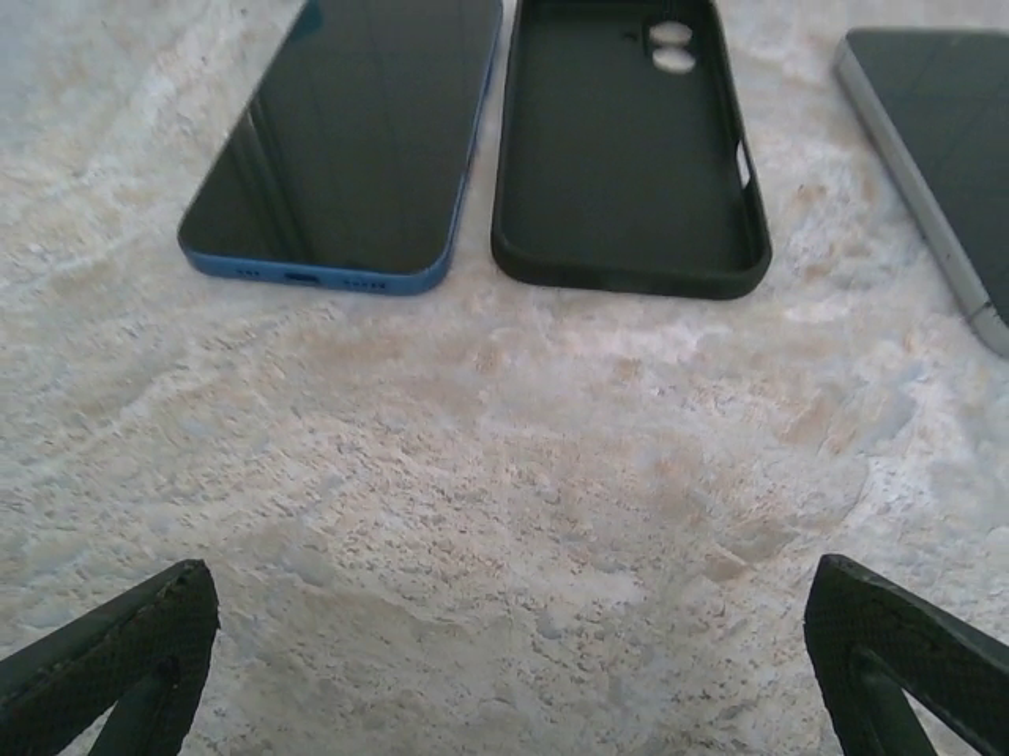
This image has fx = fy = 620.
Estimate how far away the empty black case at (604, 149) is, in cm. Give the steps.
True size ≈ 7.6 cm
Edges: (502, 149), (748, 149)
Size in pixels = 748 − 502 = 246 px
Depth = focal length × true size ÷ size in pixels = 620 × 7.6 ÷ 246 = 19.2 cm
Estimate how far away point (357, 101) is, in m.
0.189
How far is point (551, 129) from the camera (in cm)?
19.1
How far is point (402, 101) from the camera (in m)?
0.190
